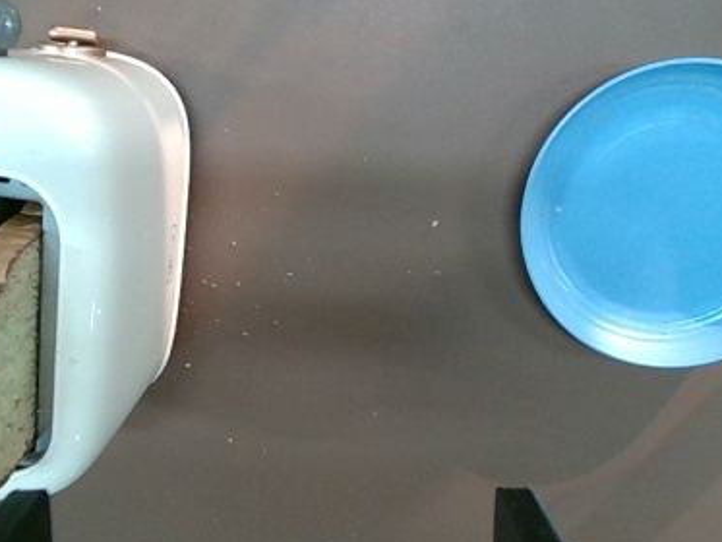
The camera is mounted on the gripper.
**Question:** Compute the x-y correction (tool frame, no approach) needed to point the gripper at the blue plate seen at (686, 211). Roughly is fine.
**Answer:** 0.25 meters to the right / 0.04 meters up

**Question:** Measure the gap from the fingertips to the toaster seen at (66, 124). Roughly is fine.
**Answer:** 0.23 meters

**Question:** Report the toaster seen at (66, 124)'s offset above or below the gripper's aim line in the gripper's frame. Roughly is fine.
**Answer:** 0.09 meters up

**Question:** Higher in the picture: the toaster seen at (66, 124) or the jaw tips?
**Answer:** The toaster seen at (66, 124)

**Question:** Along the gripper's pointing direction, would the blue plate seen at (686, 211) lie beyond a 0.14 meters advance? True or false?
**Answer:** True

